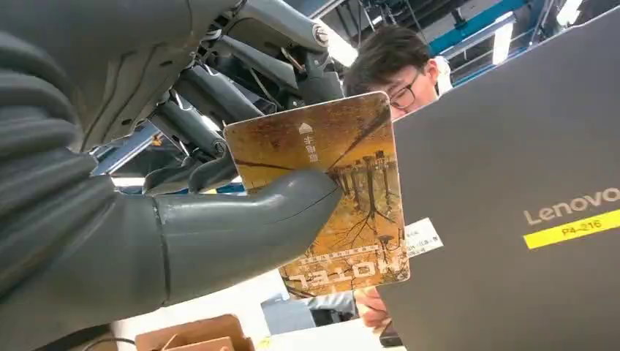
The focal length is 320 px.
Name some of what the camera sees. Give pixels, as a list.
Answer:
- card [363, 197]

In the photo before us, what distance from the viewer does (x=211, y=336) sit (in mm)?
309
